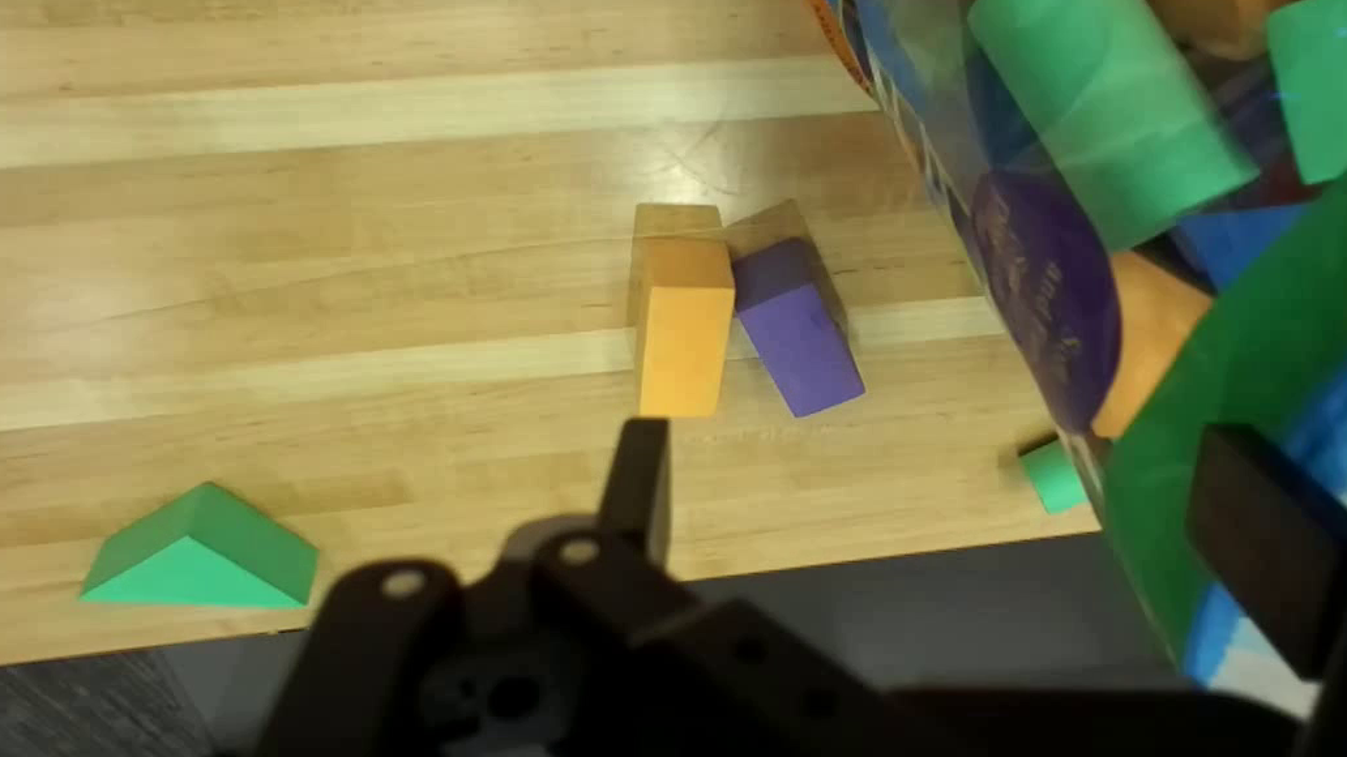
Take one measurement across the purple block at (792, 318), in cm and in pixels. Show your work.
Actual span: about 8.3 cm
Endpoints: (763, 246), (828, 408)
Apparent span = sqrt((828 - 763)^2 + (408 - 246)^2) = 175 px
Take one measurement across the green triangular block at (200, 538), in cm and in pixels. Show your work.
Actual span: about 6.1 cm
Endpoints: (198, 605), (203, 484)
Apparent span = sqrt((203 - 198)^2 + (605 - 484)^2) = 121 px
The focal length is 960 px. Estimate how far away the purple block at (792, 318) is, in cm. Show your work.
Distance from the camera = focal length * actual span / apparent span = 960 * 8.3 / 175 = 45.5 cm
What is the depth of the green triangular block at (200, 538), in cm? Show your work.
Distance from the camera = focal length * actual span / apparent span = 960 * 6.1 / 121 = 48.4 cm
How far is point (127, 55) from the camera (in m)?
0.35
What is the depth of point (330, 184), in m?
0.40
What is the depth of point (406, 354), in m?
0.45
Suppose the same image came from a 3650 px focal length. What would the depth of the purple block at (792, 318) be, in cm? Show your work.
Distance from the camera = focal length * actual span / apparent span = 3650 * 8.3 / 175 = 173.1 cm
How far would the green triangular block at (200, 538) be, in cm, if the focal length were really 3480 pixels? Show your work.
Distance from the camera = focal length * actual span / apparent span = 3480 * 6.1 / 121 = 175.4 cm
